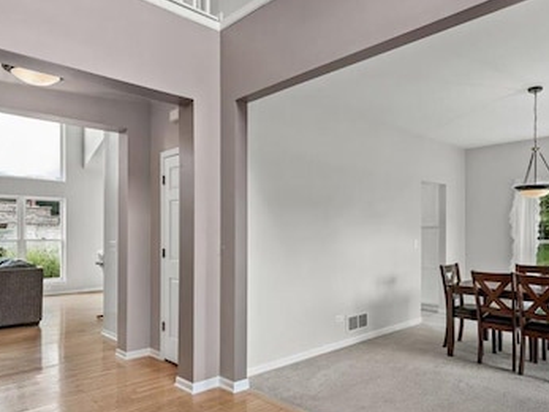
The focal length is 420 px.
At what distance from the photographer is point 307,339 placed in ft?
14.0

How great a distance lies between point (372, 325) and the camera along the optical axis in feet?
16.2

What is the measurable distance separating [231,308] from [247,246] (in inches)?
23.2

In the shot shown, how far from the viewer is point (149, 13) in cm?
337

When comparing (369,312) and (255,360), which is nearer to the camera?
(255,360)

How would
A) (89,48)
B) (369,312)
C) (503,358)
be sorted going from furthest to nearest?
(369,312) → (503,358) → (89,48)

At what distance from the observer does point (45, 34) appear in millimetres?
2936

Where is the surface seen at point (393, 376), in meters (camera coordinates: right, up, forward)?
(1.05, -1.50, 3.52)

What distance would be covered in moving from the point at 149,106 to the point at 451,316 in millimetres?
3868

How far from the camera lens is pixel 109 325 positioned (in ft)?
17.8

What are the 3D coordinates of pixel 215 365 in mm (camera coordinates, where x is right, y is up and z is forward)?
(-457, -1322, 3538)

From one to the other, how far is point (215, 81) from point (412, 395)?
297 cm

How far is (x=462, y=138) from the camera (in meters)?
5.94

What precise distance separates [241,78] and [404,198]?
2966mm

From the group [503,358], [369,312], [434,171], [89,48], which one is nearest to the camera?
[89,48]

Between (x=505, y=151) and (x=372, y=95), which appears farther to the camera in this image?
(x=505, y=151)

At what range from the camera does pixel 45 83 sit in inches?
153

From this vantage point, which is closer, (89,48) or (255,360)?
(89,48)

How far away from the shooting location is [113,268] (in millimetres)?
5155

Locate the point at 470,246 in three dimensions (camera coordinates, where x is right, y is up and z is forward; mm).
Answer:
(3250, -668, 6533)

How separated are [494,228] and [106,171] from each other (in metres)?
5.53

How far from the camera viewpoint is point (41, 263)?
9.50m

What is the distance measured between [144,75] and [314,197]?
193cm
